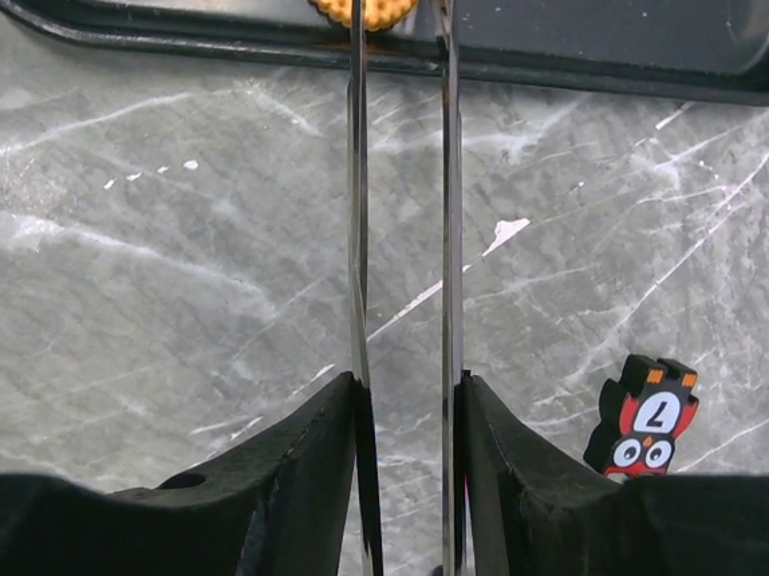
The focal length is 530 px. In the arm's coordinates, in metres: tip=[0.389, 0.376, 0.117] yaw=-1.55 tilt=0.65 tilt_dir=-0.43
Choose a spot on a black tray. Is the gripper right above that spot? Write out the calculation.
Black tray: at (749, 52)
Spot straight below the gripper: (354, 304)
Offset right in the picture ≈ 0.197 m
Offset up in the picture ≈ 0.110 m
Picture right, in the arm's axes = (cos(yaw), sin(yaw)) = (cos(-1.55), sin(-1.55)) = (0.021, -1.000)
Picture up, in the arm's axes = (-sin(yaw), cos(yaw)) = (1.000, 0.021)
Move = offset right · picture right + offset up · picture up = 0.197 · (0.021, -1.000) + 0.110 · (1.000, 0.021) = (0.114, -0.195) m
Goal = tip + move = (0.389, 0.376) + (0.114, -0.195) = (0.503, 0.181) m
Length of the move = √(0.114² + (-0.195)²) = 0.226 m
Lined up (within 0.02 m)? 0.226 ≥ 0.02, so no
